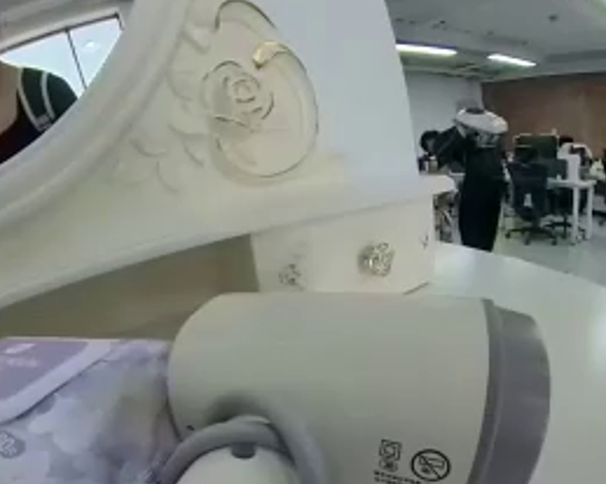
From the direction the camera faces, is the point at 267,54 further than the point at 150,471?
Yes

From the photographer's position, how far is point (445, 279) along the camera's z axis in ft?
1.14

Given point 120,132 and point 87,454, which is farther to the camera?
point 120,132

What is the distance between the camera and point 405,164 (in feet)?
1.61

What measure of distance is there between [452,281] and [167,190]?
0.27 metres

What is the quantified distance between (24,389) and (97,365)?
2.9 cm

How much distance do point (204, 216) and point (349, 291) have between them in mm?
155

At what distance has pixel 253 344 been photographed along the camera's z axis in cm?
10.9

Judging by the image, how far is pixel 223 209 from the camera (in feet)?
1.15

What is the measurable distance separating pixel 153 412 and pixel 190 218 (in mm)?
252

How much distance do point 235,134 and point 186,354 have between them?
0.27 metres

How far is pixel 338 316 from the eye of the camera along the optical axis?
0.12 meters

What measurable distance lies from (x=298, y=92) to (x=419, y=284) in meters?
0.21

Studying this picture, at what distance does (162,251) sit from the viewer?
0.709ft

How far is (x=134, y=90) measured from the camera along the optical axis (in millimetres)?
300

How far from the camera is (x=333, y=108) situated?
39.8 cm

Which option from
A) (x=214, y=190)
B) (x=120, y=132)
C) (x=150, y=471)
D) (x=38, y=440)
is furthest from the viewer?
(x=214, y=190)

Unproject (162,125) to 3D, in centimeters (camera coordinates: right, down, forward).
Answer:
(-11.9, -11.3, 31.9)

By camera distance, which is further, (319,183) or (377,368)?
(319,183)

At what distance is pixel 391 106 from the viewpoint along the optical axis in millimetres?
464

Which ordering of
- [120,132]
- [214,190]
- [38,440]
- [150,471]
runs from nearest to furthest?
[38,440], [150,471], [120,132], [214,190]

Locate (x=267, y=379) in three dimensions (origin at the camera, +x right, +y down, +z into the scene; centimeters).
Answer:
(-0.9, 4.1, 10.2)

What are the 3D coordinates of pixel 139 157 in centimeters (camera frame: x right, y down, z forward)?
(-14.0, -8.4, 31.1)
